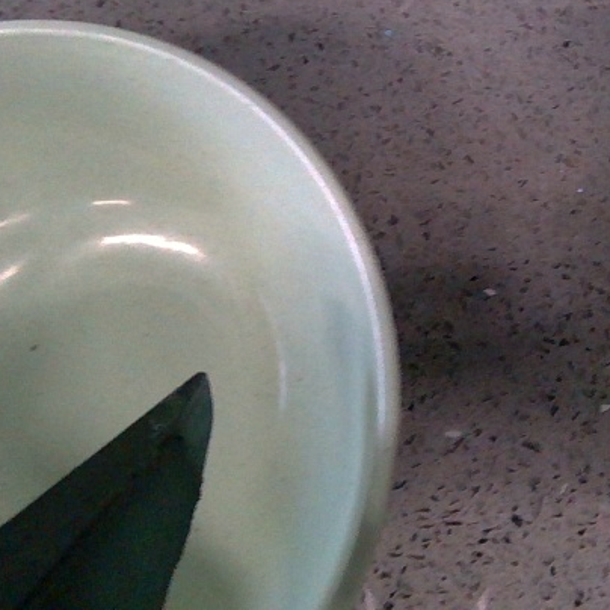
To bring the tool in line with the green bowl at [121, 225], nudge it left.
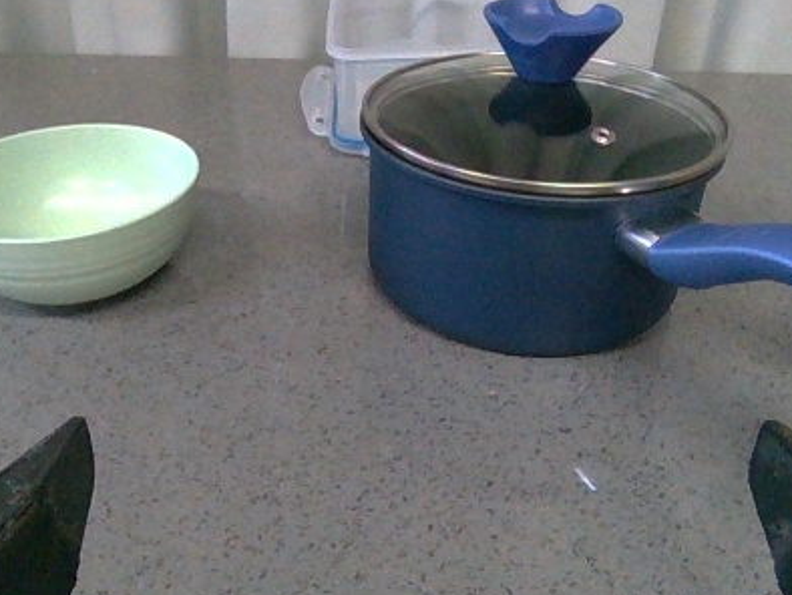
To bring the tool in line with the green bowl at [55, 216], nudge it left.
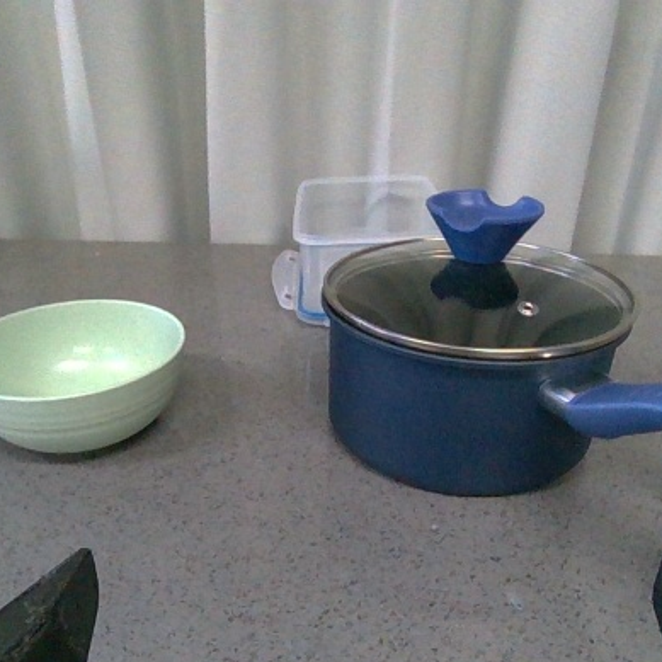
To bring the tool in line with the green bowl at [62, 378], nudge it left.
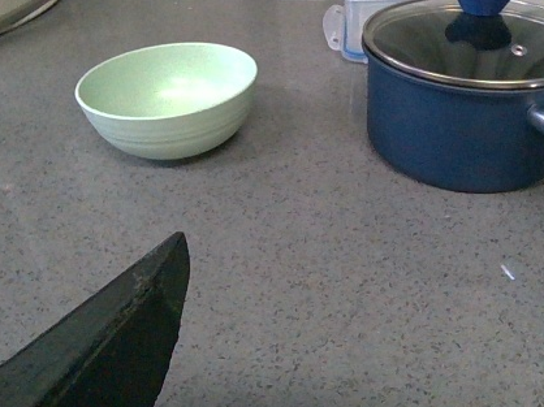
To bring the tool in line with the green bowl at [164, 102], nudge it left.
